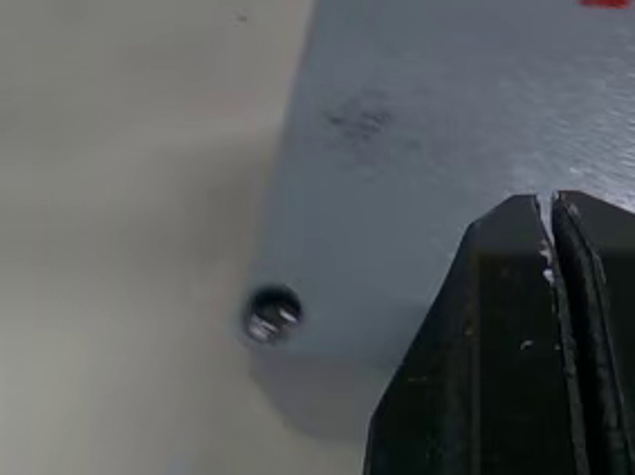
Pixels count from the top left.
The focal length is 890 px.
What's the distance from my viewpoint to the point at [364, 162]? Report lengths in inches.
4.8 inches

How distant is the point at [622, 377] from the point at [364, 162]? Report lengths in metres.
0.065 metres

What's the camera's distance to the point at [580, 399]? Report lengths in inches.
2.6 inches

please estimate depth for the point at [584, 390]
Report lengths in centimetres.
6.7 centimetres

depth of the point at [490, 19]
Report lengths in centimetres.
13.0 centimetres

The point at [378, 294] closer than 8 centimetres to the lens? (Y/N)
N

